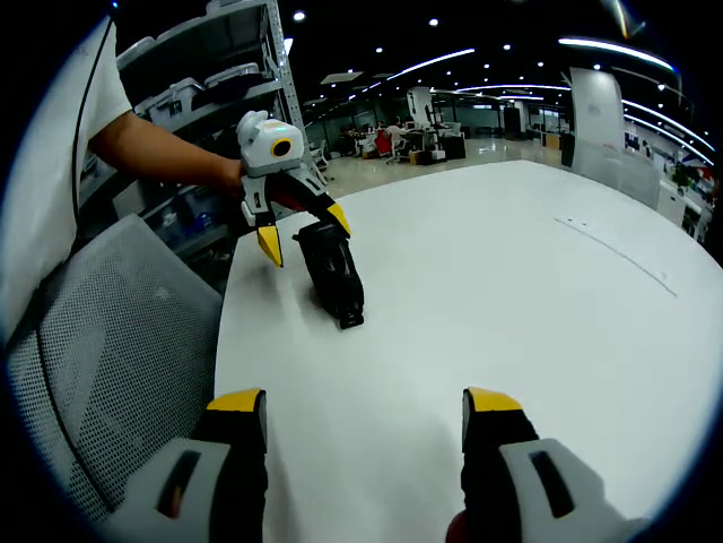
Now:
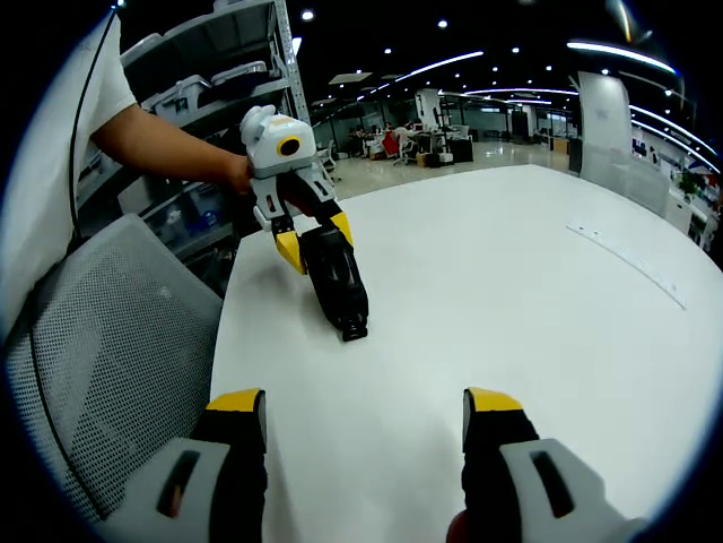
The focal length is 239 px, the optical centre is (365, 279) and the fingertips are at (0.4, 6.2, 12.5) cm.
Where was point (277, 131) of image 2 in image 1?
[270, 134]
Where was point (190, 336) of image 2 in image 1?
[191, 333]
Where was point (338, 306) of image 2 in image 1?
[334, 295]
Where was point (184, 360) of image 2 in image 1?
[187, 356]
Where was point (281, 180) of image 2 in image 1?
[270, 179]
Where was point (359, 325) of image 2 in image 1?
[356, 312]
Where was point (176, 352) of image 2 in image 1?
[179, 348]
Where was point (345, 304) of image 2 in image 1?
[341, 294]
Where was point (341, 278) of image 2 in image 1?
[337, 269]
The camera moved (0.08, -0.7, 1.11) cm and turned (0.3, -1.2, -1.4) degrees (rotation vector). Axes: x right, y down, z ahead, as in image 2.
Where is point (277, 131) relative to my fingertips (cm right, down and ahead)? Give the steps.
Match in image 1: (270, 134)
Lens distortion: too large to triangulate
Estimated depth ≈ 20.2 cm
Right of the camera ≈ -9.2 cm
Down from the camera ≈ -15.4 cm
From the fingertips = (right, down, depth) - fingertips = (-9.2, -15.4, 20.2) - (0.4, 6.2, 12.5) = (-9.6, -21.6, 7.7) cm
Would the fingertips close on that exact spot? no
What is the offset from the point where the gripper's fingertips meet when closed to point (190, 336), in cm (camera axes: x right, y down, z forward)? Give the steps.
Match in image 1: (191, 333)
Lens distortion: too large to triangulate
Estimated depth ≈ 22.8 cm
Right of the camera ≈ -21.4 cm
Down from the camera ≈ 6.9 cm
From the fingertips = (right, down, depth) - fingertips = (-21.4, 6.9, 22.8) - (0.4, 6.2, 12.5) = (-21.8, 0.7, 10.3) cm
Would the fingertips close on that exact spot? no
